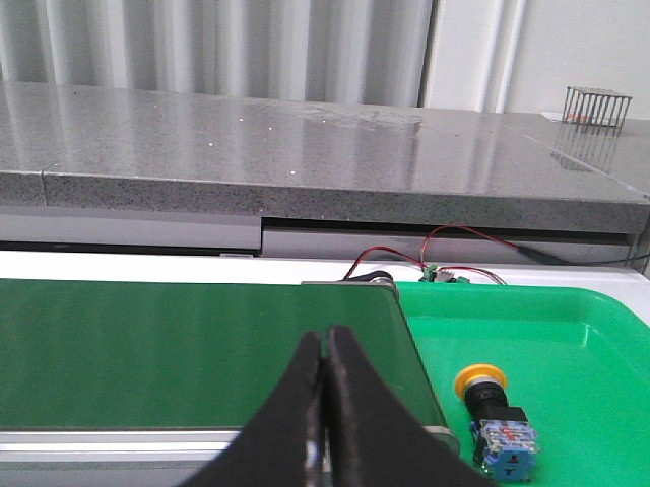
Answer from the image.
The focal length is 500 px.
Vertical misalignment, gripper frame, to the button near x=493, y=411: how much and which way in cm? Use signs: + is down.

+16.1

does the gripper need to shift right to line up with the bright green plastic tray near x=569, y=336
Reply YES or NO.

YES.

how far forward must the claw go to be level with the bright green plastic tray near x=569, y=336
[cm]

31.5

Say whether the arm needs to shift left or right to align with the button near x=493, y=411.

right

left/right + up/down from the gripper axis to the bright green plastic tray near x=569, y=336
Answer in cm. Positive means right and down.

(+22.8, +18.9)

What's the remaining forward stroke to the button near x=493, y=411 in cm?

17.7

